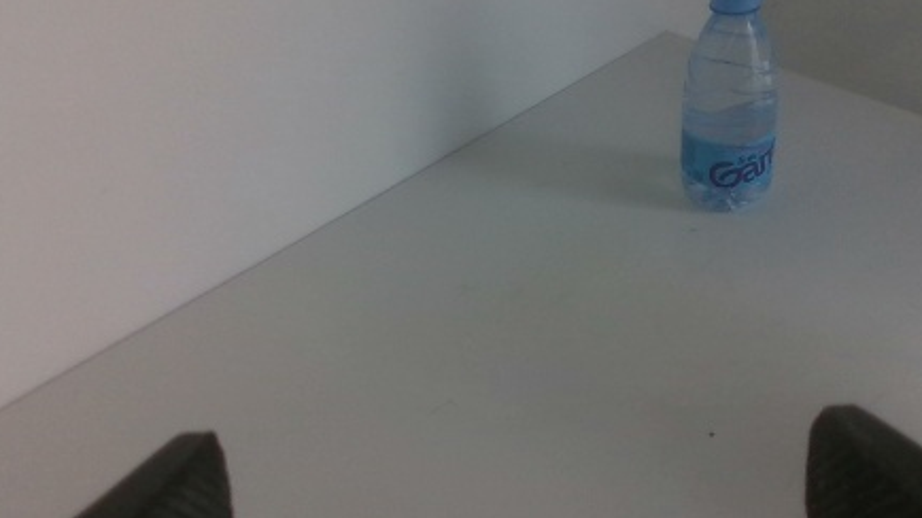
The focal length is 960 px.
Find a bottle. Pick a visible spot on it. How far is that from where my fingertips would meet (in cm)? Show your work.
Where the fingertips would meet: pixel (526, 492), depth ≈ 11.9 cm
Bottle: pixel (729, 85), depth ≈ 62.2 cm
Ahead = object depth - fingertip depth = 62.2 - 11.9 = 50.3 cm
Right of the fingertips ≈ 14.8 cm
Down from the fingertips ≈ -13.2 cm
Total distance = √(ahead² + right² + down²) = √(50.3² + 14.8² + (-13.2)²) = 54.1 cm
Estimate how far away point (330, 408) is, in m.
0.591
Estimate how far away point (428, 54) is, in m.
0.723
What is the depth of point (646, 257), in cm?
66.6
